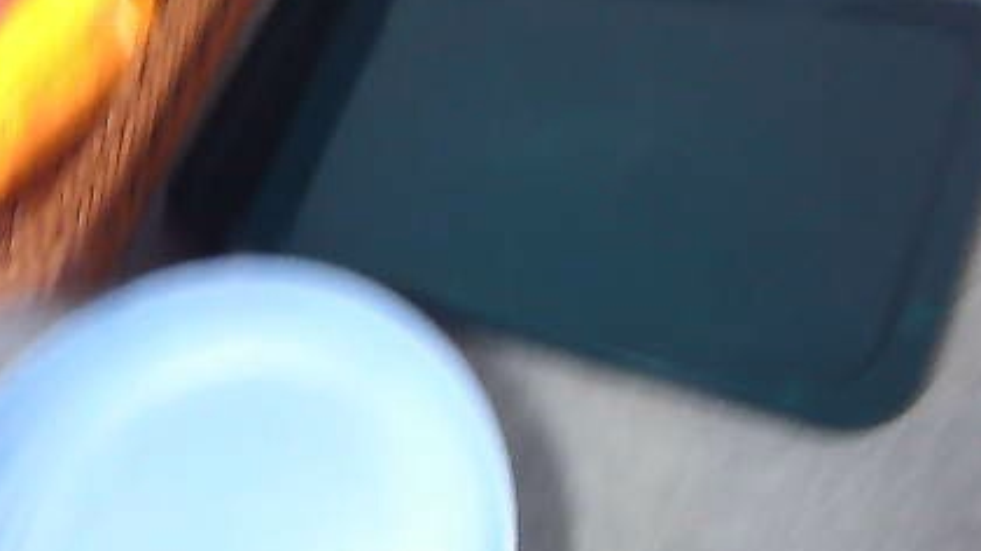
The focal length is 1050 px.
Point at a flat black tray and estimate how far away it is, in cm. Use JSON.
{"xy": [655, 171], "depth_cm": 34.4}
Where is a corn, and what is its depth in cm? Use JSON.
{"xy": [24, 82], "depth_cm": 38.1}
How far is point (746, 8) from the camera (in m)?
0.360
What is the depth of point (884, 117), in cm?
32.8
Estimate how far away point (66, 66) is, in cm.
38.3
